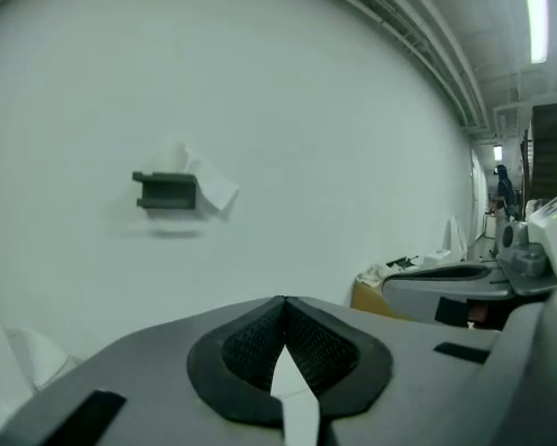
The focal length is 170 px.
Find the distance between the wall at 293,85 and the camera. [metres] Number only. 0.581
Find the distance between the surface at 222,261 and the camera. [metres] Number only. 0.555
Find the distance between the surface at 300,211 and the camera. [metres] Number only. 0.649
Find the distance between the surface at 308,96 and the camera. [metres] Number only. 0.612
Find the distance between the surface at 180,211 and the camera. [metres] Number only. 0.487
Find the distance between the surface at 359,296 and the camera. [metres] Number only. 0.779
